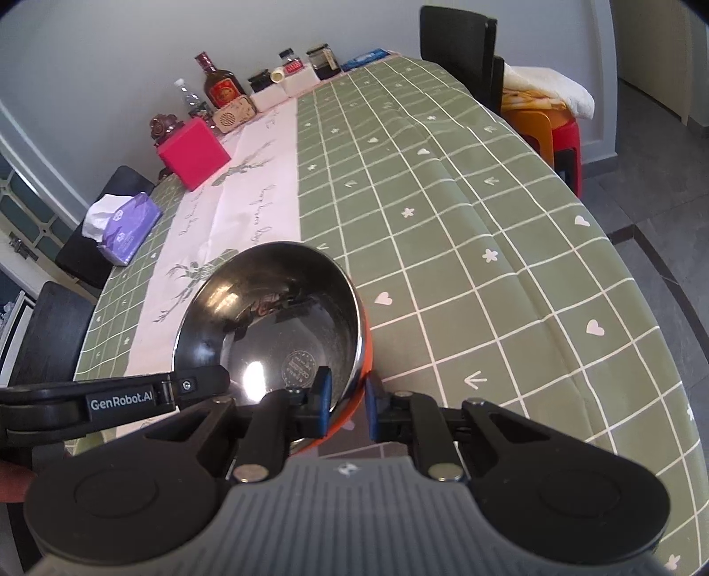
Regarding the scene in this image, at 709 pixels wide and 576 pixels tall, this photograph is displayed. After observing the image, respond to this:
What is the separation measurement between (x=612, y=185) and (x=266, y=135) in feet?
4.640

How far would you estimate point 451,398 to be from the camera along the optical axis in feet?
0.708

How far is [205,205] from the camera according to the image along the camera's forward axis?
569mm

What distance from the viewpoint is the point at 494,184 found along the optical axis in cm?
31.1

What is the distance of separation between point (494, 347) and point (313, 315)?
0.133m

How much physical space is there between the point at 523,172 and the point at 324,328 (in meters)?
0.283

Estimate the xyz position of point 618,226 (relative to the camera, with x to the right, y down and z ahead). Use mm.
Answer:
(1064, -285, 966)

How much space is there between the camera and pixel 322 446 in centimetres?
23.1

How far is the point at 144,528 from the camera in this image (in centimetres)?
3.6

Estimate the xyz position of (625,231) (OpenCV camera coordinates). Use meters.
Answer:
(1.081, -0.263, 0.940)

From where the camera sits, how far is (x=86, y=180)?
0.924m

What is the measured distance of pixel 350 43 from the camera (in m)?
0.748

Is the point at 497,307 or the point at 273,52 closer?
the point at 497,307

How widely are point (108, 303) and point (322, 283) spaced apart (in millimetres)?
596

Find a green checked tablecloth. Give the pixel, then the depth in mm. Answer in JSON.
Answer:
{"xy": [443, 221], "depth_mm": 309}

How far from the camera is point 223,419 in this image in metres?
0.078

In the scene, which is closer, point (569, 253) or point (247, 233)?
point (569, 253)

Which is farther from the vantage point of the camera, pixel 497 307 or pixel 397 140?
pixel 397 140
